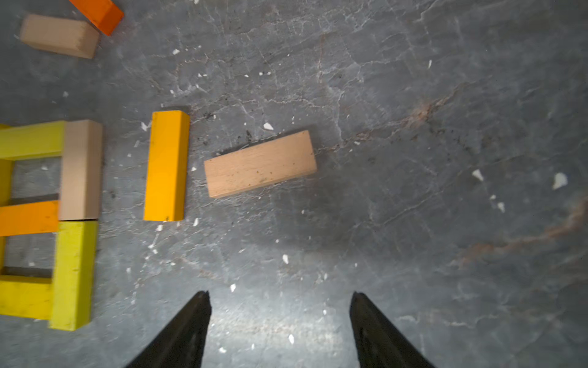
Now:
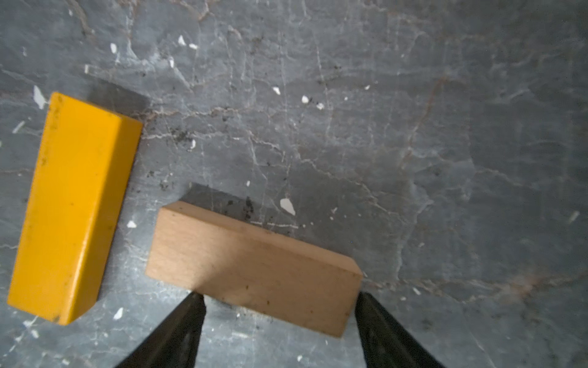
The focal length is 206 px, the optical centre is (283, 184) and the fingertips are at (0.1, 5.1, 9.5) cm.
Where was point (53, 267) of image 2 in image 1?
[162, 192]
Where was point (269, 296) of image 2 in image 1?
[270, 169]
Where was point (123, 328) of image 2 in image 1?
[199, 230]
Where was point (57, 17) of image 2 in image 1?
[147, 90]
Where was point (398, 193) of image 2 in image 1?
[323, 95]
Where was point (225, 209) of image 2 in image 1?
[237, 141]
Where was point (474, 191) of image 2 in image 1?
[364, 76]
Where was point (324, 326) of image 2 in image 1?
[304, 166]
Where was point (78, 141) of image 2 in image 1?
[165, 127]
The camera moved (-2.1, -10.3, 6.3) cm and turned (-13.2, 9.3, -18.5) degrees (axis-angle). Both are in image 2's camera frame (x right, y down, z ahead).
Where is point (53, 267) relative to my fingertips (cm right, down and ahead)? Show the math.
In image 1: (162, 192)
Lens distortion: small
Without the rotation = (162, 192) rotated by (13.2, -9.3, 18.5) degrees = (118, 91)
Shift in y = 91 - 267 = -176 px
Pixels from centre = 91 - 184 = -93 px
Depth = (focal length * move down - pixels from centre * move ahead) / shift = (206 * (-10.3) - (-93) * 6.3) / (-176) = (-2121.8 - (-585.9)) / (-176) = -1535.9 / (-176) = 8.7 cm
Right of the camera ≈ -9.7 cm
Down from the camera ≈ 3.3 cm
Offset = (right, down, depth) - fingertips = (-9.7, 3.3, 8.7) - (0.1, 5.1, 9.5) = (-9.8, -1.8, -0.8) cm
Between the fingers? no
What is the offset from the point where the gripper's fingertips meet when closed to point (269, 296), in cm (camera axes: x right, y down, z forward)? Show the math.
In image 1: (270, 169)
Lens distortion: small
Without the rotation = (270, 169) rotated by (13.2, -9.3, 18.5) degrees = (249, 110)
Shift in y = 110 - 296 = -186 px
Pixels from centre = 110 - 184 = -74 px
Depth = (focal length * move down - pixels from centre * move ahead) / shift = (206 * (-10.3) - (-74) * 6.3) / (-186) = (-2121.8 - (-466.2)) / (-186) = -1655.6 / (-186) = 8.9 cm
Right of the camera ≈ -0.6 cm
Down from the camera ≈ 4.5 cm
Offset = (right, down, depth) - fingertips = (-0.6, 4.5, 8.9) - (0.1, 5.1, 9.5) = (-0.7, -0.6, -0.6) cm
Between the fingers? yes
